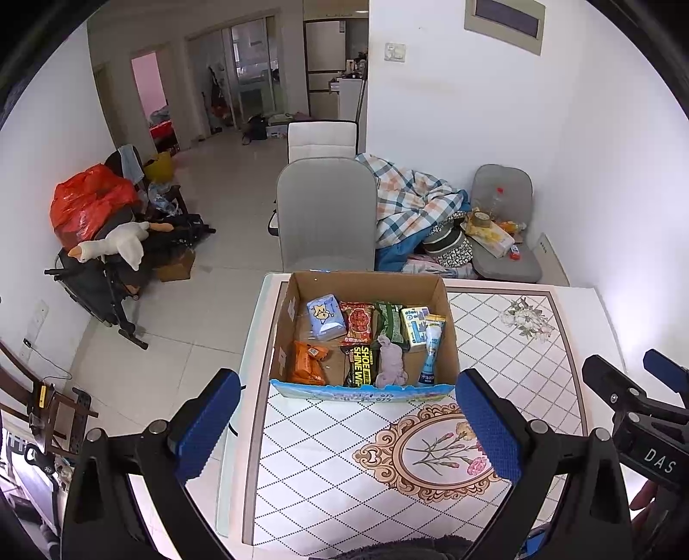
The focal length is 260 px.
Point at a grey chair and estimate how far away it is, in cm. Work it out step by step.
Position in the image: (325, 213)
Endpoints: (276, 214), (376, 214)
Apparent size = 376 − 276 = 100 px
Actual size ≈ 38.8 cm
Distance = focal length × actual size ÷ apparent size = 260 × 38.8 ÷ 100 = 100.9 cm
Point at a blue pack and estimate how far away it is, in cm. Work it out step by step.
Position in the image: (326, 317)
Endpoints: (309, 323), (342, 313)
Apparent size = √((342 − 309)² + (323 − 313)²) = 34 px
Actual size ≈ 7.5 cm
Distance = focal length × actual size ÷ apparent size = 260 × 7.5 ÷ 34 = 57.4 cm
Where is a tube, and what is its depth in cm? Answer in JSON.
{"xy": [432, 349], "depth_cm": 50.2}
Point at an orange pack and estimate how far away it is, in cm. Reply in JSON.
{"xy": [307, 364], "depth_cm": 50.1}
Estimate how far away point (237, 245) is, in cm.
185.3
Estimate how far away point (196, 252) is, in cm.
182.6
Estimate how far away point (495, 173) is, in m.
1.103
